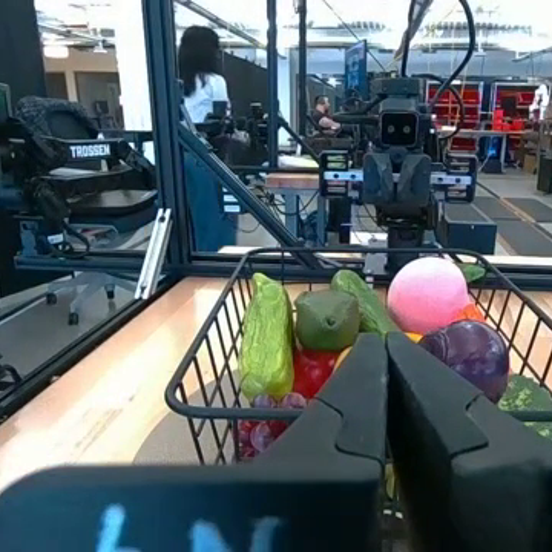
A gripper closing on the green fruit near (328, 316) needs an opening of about 47 mm.
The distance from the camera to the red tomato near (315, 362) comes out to 368 mm.
